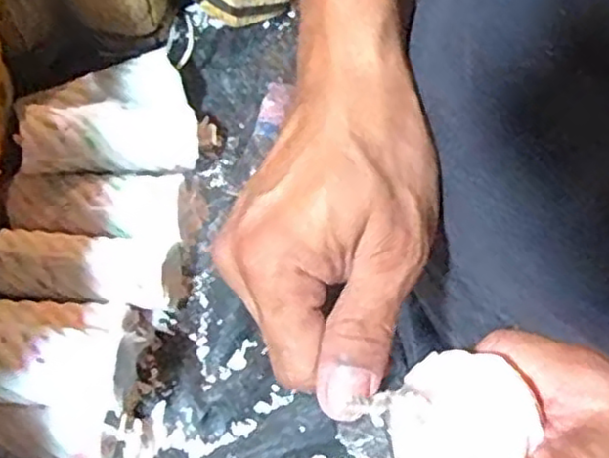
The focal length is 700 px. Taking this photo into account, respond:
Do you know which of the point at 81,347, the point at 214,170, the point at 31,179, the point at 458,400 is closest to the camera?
the point at 458,400

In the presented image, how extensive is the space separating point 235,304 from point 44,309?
141mm

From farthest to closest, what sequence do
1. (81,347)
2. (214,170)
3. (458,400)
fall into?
(214,170)
(81,347)
(458,400)

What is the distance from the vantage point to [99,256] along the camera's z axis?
52.5 centimetres

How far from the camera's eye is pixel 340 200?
23.7 cm

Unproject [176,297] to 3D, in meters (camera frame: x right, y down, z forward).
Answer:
(-0.103, 0.055, 0.559)

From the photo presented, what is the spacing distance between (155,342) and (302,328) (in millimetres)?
317

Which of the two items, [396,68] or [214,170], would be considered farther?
[214,170]

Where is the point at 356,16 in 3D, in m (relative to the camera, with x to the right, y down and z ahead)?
(0.020, -0.083, 0.277)

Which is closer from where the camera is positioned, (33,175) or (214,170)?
(33,175)

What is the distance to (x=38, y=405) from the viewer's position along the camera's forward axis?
0.462 meters

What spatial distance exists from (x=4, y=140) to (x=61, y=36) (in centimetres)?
12.0

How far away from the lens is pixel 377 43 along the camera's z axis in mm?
269

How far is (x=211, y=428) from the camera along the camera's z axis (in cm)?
50.7

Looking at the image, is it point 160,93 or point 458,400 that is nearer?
point 458,400

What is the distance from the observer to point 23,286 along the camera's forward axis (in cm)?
52.2

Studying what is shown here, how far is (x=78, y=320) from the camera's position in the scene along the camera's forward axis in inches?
19.37

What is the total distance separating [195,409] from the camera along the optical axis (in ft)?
1.679

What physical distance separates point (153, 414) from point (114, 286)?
0.327ft

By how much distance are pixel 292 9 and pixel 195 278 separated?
0.916ft

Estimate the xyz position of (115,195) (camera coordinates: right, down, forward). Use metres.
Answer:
(-0.146, -0.026, 0.542)

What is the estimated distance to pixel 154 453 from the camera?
50.0 centimetres

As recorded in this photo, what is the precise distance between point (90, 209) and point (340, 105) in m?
0.336
